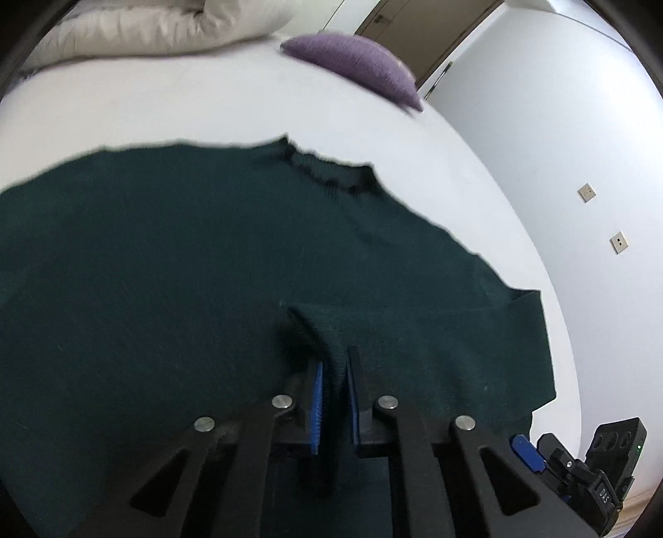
> camera to the point at (407, 491) distance pls
In m, please.
0.041 metres
> Depth reading at the point at (478, 155), in m?
1.497 metres
> What's the camera's distance to the point at (425, 191), in m?
0.329 metres
> Nearer to camera: the point at (243, 143), or the point at (178, 234)?
the point at (178, 234)
> please estimate depth for the point at (335, 210)
In m, please.
0.198 metres
> what is distance of the point at (187, 123) to the camera
In m, please.
0.179 metres
